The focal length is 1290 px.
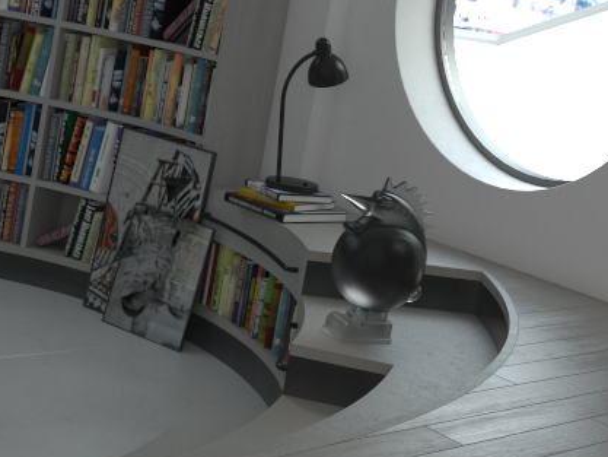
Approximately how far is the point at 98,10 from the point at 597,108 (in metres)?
19.5

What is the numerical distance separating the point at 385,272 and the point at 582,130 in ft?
68.9

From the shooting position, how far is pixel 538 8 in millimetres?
34685

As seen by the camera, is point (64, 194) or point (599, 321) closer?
point (599, 321)

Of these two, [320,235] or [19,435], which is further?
[320,235]

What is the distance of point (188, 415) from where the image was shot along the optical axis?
5.06m

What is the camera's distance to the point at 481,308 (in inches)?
196

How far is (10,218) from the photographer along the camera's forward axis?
6501 mm

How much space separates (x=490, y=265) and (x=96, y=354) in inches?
66.8

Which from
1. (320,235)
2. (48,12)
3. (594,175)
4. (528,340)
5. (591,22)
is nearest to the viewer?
(528,340)

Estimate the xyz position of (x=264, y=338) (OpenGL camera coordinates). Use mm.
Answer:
(-157, -449, -5506)

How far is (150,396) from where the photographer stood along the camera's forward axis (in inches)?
205

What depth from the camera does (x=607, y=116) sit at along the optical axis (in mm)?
24426

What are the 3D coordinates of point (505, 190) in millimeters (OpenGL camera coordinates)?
(817, 151, -5223)

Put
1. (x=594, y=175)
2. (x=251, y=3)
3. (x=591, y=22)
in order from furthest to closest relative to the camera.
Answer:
(x=591, y=22), (x=251, y=3), (x=594, y=175)

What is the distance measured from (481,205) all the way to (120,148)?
1.82 meters

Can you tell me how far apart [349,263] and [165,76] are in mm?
2069

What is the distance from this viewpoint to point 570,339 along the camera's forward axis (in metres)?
4.23

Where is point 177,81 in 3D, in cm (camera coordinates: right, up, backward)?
(-59, 69, -607)

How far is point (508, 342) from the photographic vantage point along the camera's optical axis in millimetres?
4075

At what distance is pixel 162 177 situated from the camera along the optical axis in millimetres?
5997

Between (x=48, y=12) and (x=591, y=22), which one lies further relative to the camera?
(x=591, y=22)

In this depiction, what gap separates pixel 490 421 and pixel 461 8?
32.5m
